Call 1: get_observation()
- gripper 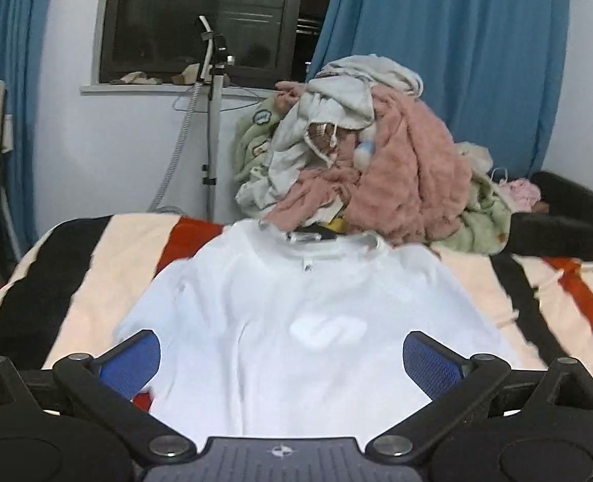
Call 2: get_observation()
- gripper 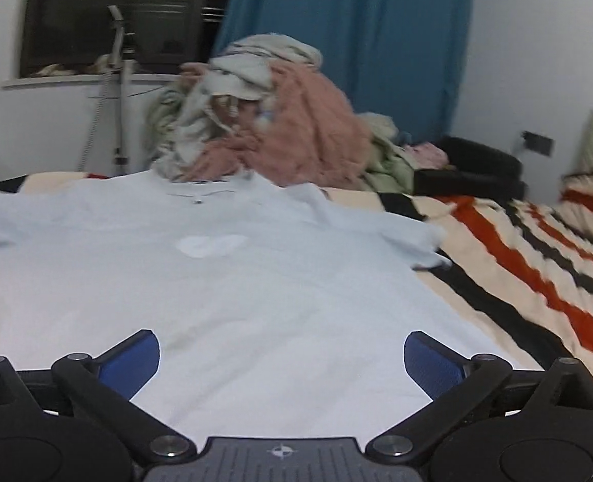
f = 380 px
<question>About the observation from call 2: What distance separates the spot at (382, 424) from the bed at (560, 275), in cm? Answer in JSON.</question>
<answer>{"answer_cm": 62.8}</answer>
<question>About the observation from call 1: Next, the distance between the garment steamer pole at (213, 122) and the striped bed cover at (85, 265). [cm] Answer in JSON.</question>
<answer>{"answer_cm": 91.7}</answer>
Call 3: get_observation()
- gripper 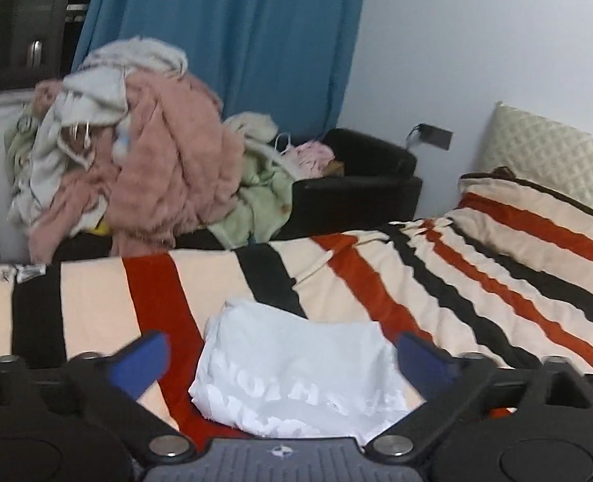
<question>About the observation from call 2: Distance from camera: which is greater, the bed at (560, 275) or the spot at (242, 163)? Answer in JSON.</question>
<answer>{"answer": "spot at (242, 163)"}</answer>
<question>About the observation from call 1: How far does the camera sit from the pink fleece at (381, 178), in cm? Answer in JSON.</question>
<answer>{"answer_cm": 113.3}</answer>
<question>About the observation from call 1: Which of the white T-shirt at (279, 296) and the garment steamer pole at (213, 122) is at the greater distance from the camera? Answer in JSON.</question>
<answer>{"answer": "garment steamer pole"}</answer>
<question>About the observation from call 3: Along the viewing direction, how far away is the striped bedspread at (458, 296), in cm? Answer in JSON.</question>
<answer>{"answer_cm": 80.1}</answer>
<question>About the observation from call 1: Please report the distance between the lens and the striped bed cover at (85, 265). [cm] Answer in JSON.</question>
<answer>{"answer_cm": 47.5}</answer>
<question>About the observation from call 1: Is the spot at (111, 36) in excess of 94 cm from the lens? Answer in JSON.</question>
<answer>{"answer": true}</answer>
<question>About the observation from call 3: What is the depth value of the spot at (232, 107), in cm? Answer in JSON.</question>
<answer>{"answer_cm": 168.9}</answer>
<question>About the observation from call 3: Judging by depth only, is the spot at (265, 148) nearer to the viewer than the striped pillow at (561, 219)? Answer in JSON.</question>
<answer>{"answer": false}</answer>
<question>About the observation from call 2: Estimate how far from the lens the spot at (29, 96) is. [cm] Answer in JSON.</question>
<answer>{"answer_cm": 134.3}</answer>
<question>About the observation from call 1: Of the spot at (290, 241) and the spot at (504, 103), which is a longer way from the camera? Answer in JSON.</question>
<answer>{"answer": "spot at (504, 103)"}</answer>
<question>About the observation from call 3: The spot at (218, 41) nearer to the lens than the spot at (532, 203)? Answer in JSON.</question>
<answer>{"answer": false}</answer>
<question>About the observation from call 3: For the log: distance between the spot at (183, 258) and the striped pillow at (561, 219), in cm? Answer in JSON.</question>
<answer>{"answer_cm": 107.9}</answer>
